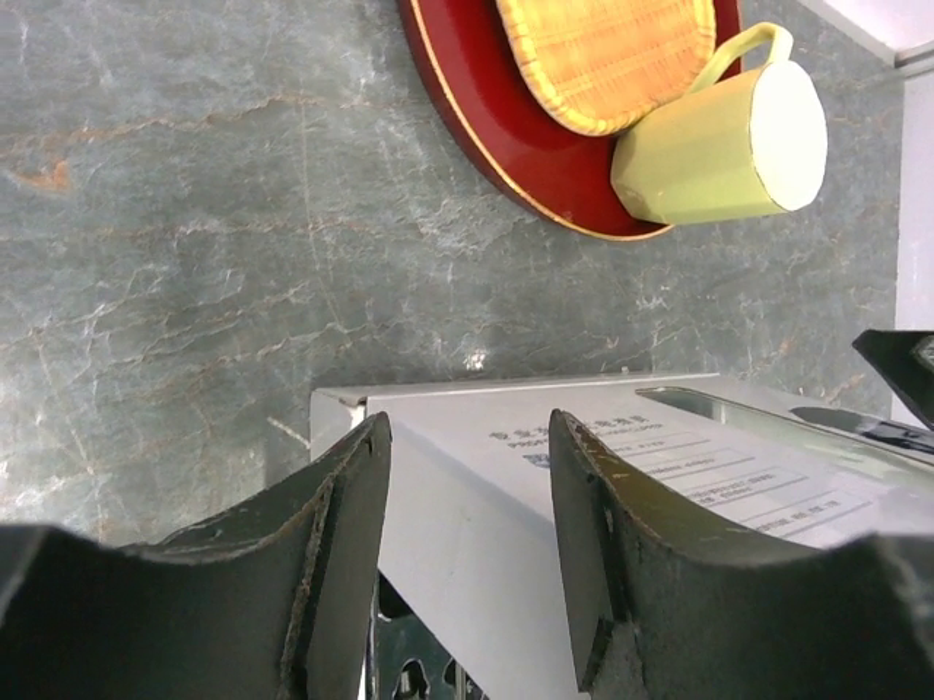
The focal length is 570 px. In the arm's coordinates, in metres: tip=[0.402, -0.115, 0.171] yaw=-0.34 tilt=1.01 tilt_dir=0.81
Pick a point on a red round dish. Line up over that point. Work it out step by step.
Red round dish: at (552, 168)
Spot straight below the gripper: (293, 391)
Error right in the image ≈ 0.161 m
Error up in the image ≈ 0.138 m
Image right, in the arm's axes = (cos(yaw), sin(yaw)) = (cos(-0.34), sin(-0.34)) = (0.943, -0.333)
Image up, in the arm's axes = (-sin(yaw), cos(yaw)) = (0.333, 0.943)
Move = error right · image right + error up · image up = 0.161 · (0.943, -0.333) + 0.138 · (0.333, 0.943) = (0.198, 0.077) m
New position = tip + move = (0.402, -0.115) + (0.198, 0.077) = (0.600, -0.038) m
Length of the move = √(0.198² + 0.077²) = 0.212 m
Lined up to begin with (within 0.02 m)? 0.212 ≥ 0.02, so no
